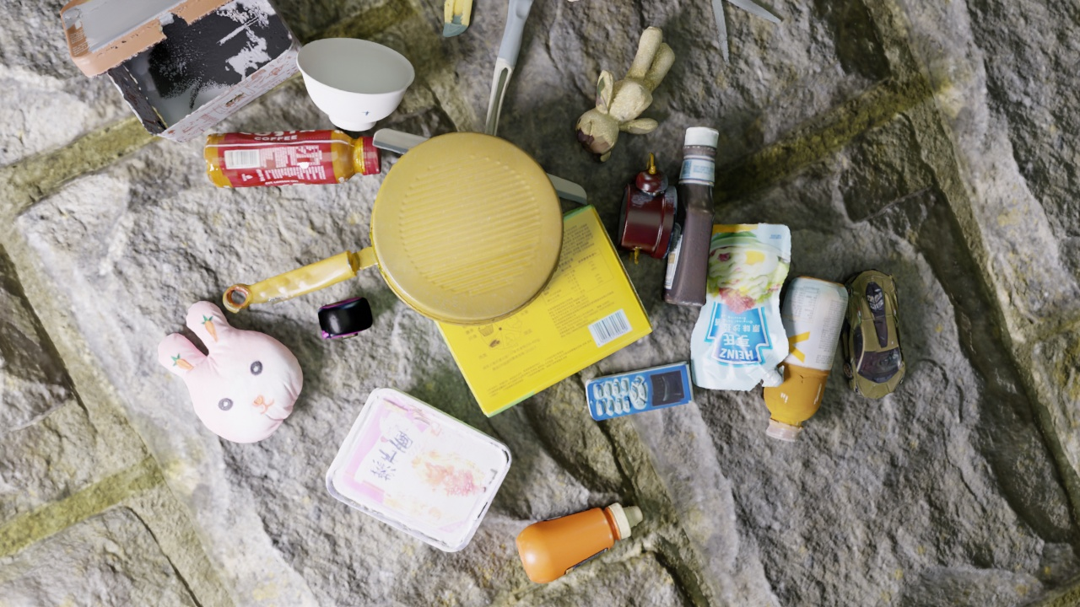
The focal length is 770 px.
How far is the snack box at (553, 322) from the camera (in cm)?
85.5
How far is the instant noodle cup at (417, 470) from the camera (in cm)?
86.3
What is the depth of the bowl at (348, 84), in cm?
81.0
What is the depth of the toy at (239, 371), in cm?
83.9
